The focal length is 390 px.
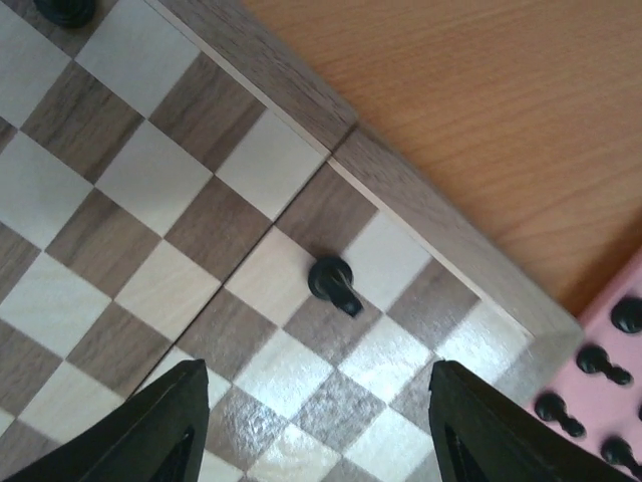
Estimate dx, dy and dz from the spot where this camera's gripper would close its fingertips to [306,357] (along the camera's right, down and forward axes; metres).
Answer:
(-0.005, 0.013, 0.066)

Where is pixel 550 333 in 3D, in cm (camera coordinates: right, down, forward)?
(10.4, 4.1, 17.4)

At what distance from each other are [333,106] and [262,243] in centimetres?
5.7

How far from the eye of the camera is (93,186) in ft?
0.457

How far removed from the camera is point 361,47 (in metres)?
0.166

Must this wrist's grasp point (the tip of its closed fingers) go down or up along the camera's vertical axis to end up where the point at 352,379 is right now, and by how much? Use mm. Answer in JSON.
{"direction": "down", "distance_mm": 23}

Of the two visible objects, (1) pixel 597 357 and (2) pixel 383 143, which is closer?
(2) pixel 383 143

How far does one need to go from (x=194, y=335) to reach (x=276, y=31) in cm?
12.7

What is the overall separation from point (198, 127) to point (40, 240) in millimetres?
70

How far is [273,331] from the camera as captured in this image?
0.157 metres

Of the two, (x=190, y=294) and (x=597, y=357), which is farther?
(x=597, y=357)

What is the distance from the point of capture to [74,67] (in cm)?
13.2

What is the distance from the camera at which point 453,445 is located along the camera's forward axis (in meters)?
0.082

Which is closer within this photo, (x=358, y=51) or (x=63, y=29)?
(x=63, y=29)

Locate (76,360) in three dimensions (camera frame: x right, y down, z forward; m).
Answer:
(-0.093, 0.045, 0.149)

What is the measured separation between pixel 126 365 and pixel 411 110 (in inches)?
6.25

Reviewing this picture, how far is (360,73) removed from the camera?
16.8cm

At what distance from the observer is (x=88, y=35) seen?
131 millimetres

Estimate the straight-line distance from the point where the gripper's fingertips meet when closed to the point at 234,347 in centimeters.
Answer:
7.0

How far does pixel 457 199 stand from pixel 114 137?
0.146 metres

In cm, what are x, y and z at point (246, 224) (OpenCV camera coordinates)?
(-2.7, -0.7, 14.8)

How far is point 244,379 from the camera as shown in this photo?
159 millimetres

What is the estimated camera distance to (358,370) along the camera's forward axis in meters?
0.165

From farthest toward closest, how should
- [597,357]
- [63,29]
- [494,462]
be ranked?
[597,357] > [63,29] > [494,462]

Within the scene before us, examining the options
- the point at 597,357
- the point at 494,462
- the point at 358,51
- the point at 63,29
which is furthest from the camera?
the point at 597,357

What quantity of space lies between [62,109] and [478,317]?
0.587 ft

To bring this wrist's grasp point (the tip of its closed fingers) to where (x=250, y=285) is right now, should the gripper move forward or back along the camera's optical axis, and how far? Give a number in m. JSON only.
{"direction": "forward", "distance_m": 0.057}
